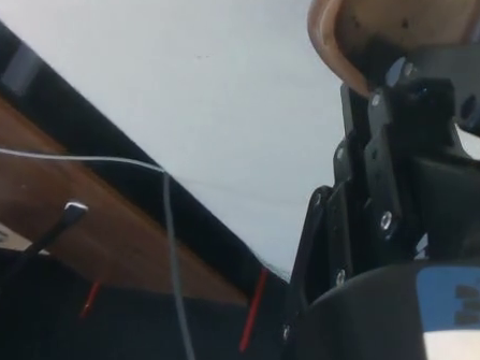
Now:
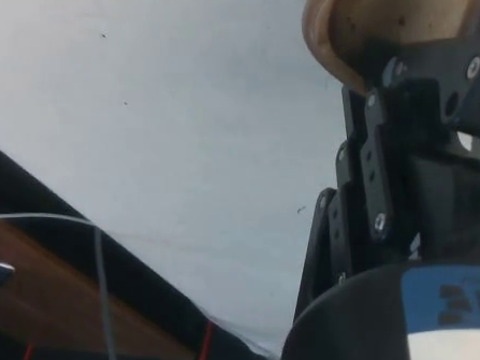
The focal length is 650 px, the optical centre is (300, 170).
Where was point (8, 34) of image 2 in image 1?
out of view
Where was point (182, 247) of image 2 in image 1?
[243, 195]
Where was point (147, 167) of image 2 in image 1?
[216, 116]
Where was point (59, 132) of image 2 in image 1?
[137, 80]
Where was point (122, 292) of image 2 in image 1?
[184, 236]
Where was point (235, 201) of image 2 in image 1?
[296, 152]
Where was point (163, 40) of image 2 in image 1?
out of view
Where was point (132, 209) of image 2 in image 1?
[199, 155]
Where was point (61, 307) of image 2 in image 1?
[127, 247]
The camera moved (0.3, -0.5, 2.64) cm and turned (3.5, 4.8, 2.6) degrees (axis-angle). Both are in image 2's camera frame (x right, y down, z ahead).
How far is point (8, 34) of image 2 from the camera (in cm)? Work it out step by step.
Match in image 1: out of view, so can't triangulate
Depth by eye ≈ 41.2 cm
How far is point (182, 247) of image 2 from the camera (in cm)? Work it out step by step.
Match in image 1: (243, 195)
Lens distortion: small
Corrected for the turn = (243, 195) rotated by (-3.5, -4.8, -2.6) degrees = (189, 239)
Shift in y = 239 − 247 = -8 px, too small to triangulate
Depth by eye ≈ 65.9 cm
